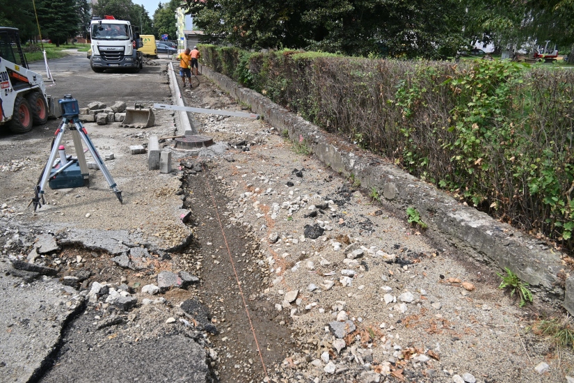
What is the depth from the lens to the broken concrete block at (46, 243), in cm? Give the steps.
Edge pixels: (34, 246), (55, 240)
True span across the line of sight ≈ 22.7 cm
Apparent span = √((55 - 34)² + (246 - 240)²) = 22 px
Focal length ≈ 400 px
Distance from the camera = focal length × true span / apparent span = 400 × 22.7 / 22 = 412.7 cm
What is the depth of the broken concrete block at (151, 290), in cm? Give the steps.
Edge pixels: (142, 287), (159, 291)
True span across the line of sight ≈ 16.3 cm
Apparent span = √((159 - 142)² + (291 - 287)²) = 17 px
Distance from the camera = focal length × true span / apparent span = 400 × 16.3 / 17 = 383.5 cm
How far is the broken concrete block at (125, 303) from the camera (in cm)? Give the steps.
Edge pixels: (114, 302), (136, 302)
True span across the line of sight ≈ 18.7 cm
Apparent span = 136 - 114 = 22 px
Distance from the camera = focal length × true span / apparent span = 400 × 18.7 / 22 = 340.0 cm
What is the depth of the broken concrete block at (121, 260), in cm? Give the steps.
Edge pixels: (111, 259), (126, 252)
True span across the line of sight ≈ 16.2 cm
Apparent span = √((126 - 111)² + (259 - 252)²) = 17 px
Distance from the camera = focal length × true span / apparent span = 400 × 16.2 / 17 = 381.2 cm
